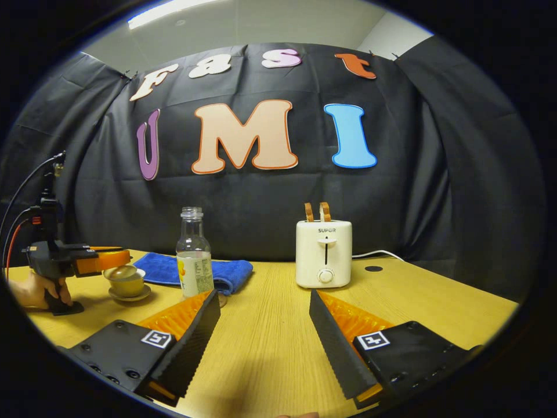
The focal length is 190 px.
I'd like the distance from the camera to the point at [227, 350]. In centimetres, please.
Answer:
It's about 16.9 cm away.
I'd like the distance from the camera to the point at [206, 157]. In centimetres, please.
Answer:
It's about 65.1 cm away.
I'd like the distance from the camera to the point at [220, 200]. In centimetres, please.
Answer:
It's about 66.2 cm away.
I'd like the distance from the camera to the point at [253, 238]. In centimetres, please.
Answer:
It's about 66.5 cm away.
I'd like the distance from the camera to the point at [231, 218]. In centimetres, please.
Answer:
It's about 66.4 cm away.
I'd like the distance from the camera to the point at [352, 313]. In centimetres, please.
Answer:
It's about 10.2 cm away.
